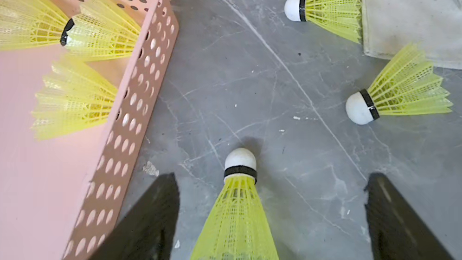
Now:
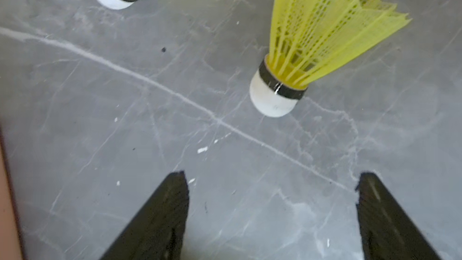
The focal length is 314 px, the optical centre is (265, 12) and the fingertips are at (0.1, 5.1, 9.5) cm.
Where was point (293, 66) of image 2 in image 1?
[385, 97]
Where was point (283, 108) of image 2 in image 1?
[366, 119]
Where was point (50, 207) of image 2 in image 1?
[184, 93]
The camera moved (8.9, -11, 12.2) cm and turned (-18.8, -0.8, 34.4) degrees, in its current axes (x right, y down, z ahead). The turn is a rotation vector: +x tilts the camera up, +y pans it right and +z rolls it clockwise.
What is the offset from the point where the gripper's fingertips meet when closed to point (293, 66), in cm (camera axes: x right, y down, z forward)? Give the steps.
Same point in image 1: (385, 97)
Lens distortion: small
Corrected for the turn = (385, 97) rotated by (18.8, 0.8, -34.4) degrees = (387, -86)
Parallax in y = -86 - 66 = -152 px
Pixels from centre = -86 - 12 = -98 px
Depth = (focal length * move down - pixels from centre * move ahead) / parallax = (314 * (-11) - (-98) * 12.2) / (-152) = (-3454 - (-1195.6)) / (-152) = -2258.4 / (-152) = 14.9 cm
Right of the camera = (x - centre x) * depth / focal length = (293 - 265) * 14.9 / 314 = 1.3 cm
Down from the camera = (y - centre y) * depth / focal length = (66 - 12) * 14.9 / 314 = 2.6 cm
Offset = (right, down, depth) - fingertips = (1.3, 2.6, 14.9) - (0.1, 5.1, 9.5) = (1.2, -2.5, 5.4) cm
Between the fingers? no
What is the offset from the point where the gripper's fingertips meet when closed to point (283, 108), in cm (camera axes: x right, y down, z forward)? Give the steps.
Same point in image 1: (366, 119)
Lens distortion: small
Corrected for the turn = (366, 119) rotated by (18.8, 0.8, -34.4) degrees = (381, -56)
Parallax in y = -56 - 108 = -164 px
Pixels from centre = -56 - 12 = -68 px
Depth = (focal length * move down - pixels from centre * move ahead) / parallax = (314 * (-11) - (-68) * 12.2) / (-164) = (-3454 - (-829.6)) / (-164) = -2624.4 / (-164) = 16.0 cm
Right of the camera ≈ 0.9 cm
Down from the camera ≈ 4.6 cm
Offset = (right, down, depth) - fingertips = (0.9, 4.6, 16.0) - (0.1, 5.1, 9.5) = (0.8, -0.5, 6.5) cm
Between the fingers? no
